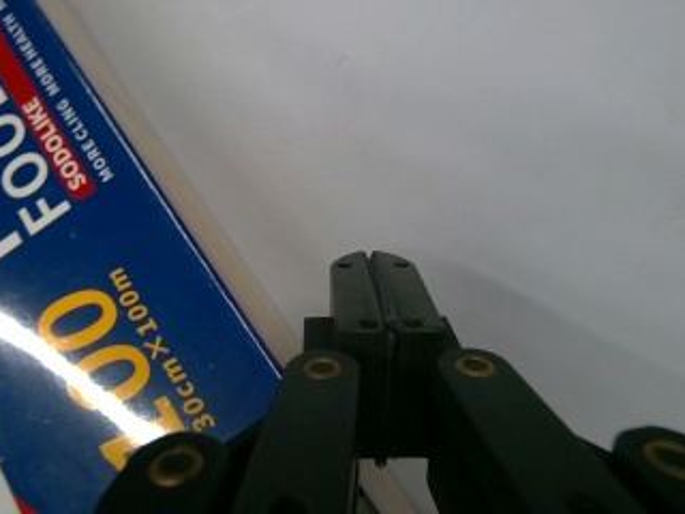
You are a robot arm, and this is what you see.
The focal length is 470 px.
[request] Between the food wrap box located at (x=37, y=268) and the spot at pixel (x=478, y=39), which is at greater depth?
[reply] The spot at pixel (x=478, y=39).
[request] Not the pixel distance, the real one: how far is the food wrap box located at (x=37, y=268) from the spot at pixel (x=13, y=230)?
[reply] 0.7 in.
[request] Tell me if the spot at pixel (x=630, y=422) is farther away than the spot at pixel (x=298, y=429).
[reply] Yes.
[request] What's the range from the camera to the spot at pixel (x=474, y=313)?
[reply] 6.7 in.
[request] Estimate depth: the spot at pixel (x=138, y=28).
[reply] 7.9 in.
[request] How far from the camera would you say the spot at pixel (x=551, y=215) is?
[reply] 6.8 in.
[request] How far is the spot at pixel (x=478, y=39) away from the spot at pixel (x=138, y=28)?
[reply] 5.7 in.
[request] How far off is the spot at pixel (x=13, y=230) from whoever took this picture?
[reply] 5.8 in.
